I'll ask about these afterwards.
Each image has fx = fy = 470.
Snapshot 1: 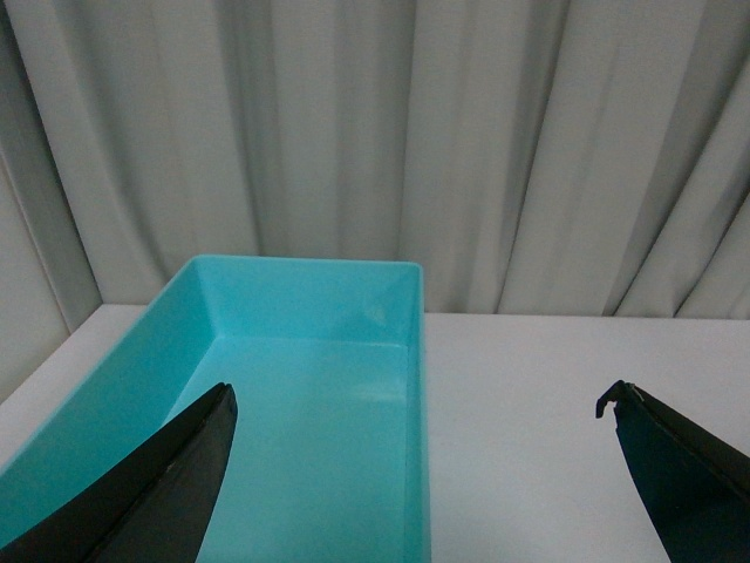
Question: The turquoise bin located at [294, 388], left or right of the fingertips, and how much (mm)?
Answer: 87mm to the left

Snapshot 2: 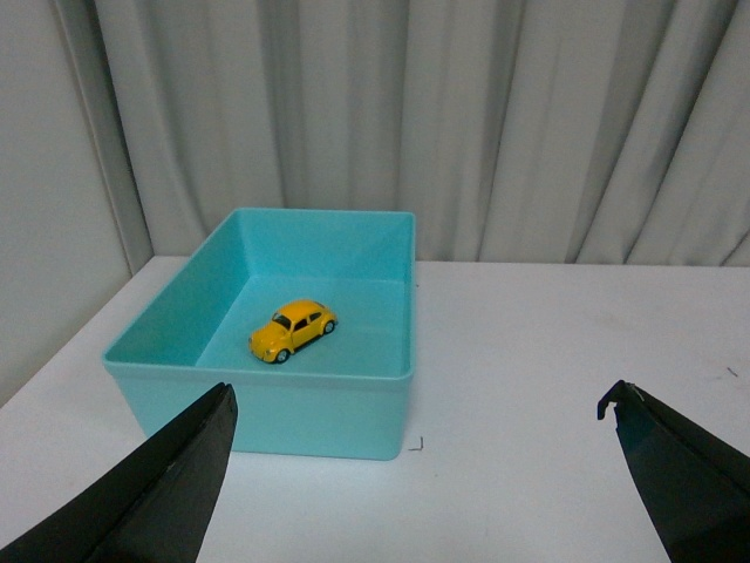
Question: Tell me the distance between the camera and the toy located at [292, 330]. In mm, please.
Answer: 485mm

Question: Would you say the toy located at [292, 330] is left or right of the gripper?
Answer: left

